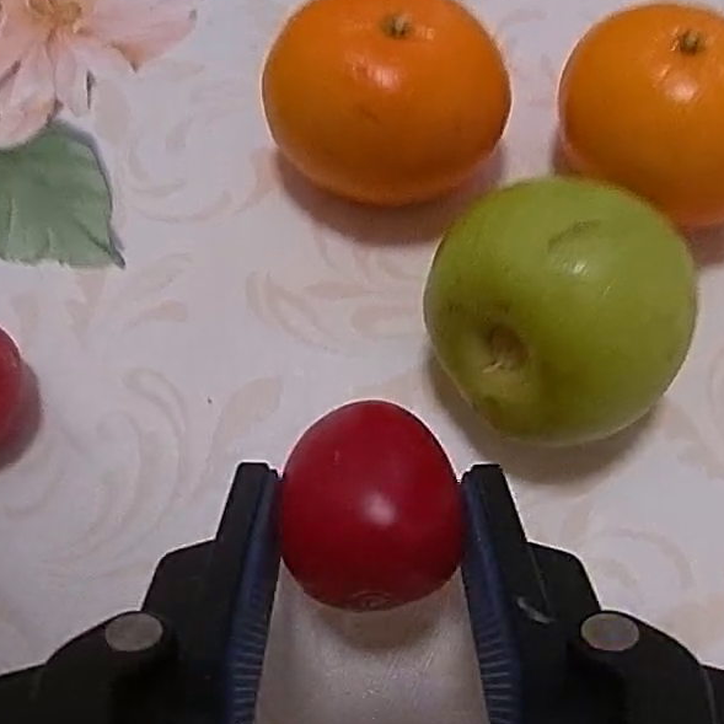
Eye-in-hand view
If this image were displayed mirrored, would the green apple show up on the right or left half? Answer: Left
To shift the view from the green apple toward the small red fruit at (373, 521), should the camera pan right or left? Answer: Left
